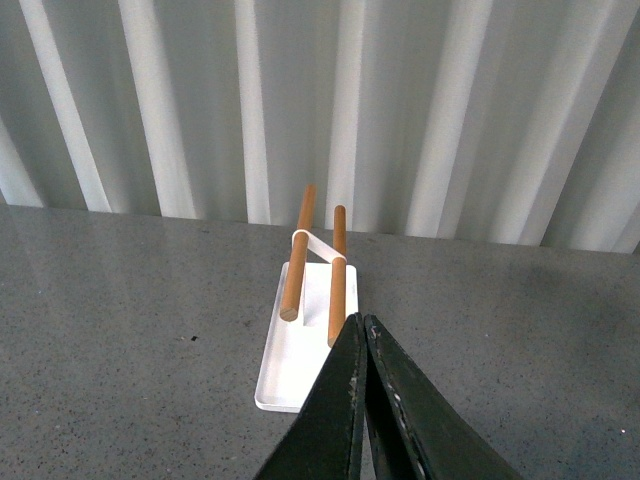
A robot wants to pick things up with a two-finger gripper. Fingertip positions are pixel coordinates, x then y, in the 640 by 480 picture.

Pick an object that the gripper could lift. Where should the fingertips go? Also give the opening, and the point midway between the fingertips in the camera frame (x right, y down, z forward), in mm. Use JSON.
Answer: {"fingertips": [[289, 242], [354, 249]], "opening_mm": 73, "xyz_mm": [2, 0, 448]}

